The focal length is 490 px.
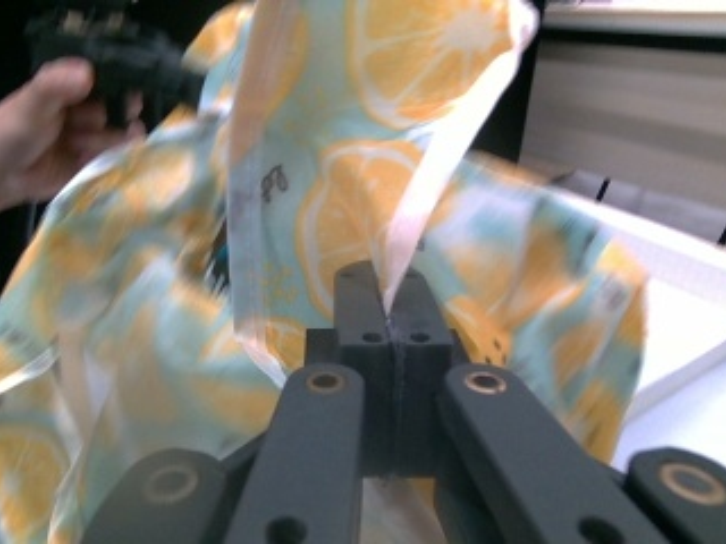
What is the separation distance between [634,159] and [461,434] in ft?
5.580

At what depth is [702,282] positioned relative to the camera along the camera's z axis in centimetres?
39.8

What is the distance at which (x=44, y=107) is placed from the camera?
271 mm

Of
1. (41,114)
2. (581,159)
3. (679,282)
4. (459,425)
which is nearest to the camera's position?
(459,425)

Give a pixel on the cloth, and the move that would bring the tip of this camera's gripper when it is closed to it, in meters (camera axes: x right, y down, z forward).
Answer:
(350, 205), offset (-0.005, -0.024, 0.019)

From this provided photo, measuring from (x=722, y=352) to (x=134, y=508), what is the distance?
1.272ft

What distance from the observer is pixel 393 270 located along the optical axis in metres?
0.099

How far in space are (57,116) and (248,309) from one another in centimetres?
23.2

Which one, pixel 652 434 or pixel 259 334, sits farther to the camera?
pixel 652 434

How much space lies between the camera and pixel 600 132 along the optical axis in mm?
1573

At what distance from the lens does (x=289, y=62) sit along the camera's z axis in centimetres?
14.1

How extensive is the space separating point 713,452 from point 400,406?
296mm

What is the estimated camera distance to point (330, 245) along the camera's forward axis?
13.5cm

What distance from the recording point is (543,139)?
68.47 inches

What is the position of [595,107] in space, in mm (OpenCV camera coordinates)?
(710, -505, 1556)

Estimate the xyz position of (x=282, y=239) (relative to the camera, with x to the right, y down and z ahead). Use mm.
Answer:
(-24, -10, 143)

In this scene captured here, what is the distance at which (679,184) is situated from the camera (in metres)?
1.455

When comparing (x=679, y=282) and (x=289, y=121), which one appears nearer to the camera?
(x=289, y=121)

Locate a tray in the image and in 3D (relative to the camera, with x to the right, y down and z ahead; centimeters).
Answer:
(713,307), at (26.8, 2.7, 39.4)
